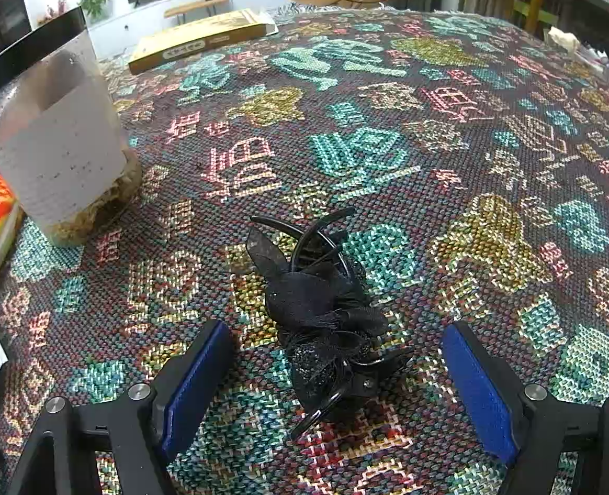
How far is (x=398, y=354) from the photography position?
0.102 m

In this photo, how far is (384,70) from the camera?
0.799ft

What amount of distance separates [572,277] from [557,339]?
40 mm

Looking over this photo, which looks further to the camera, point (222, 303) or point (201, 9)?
point (201, 9)

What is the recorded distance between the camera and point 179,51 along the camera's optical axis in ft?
1.017

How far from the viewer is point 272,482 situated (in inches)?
3.29

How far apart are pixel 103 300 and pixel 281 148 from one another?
126 mm

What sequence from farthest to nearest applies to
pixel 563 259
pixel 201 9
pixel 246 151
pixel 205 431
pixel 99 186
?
pixel 201 9 → pixel 246 151 → pixel 99 186 → pixel 563 259 → pixel 205 431

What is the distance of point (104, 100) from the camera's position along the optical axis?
13.0 cm

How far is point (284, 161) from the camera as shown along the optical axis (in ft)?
0.568

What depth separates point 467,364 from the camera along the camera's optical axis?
8.2 cm

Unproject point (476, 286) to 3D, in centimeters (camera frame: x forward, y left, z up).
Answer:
(11.6, -6.8, -1.6)

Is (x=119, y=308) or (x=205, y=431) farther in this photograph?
(x=119, y=308)

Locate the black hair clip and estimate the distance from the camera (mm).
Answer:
(328,317), 91 mm

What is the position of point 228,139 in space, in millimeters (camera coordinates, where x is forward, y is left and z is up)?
(194, 49, 68)

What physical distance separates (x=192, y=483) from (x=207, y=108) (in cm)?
23.3

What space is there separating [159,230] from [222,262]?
43mm

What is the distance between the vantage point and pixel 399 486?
78 millimetres
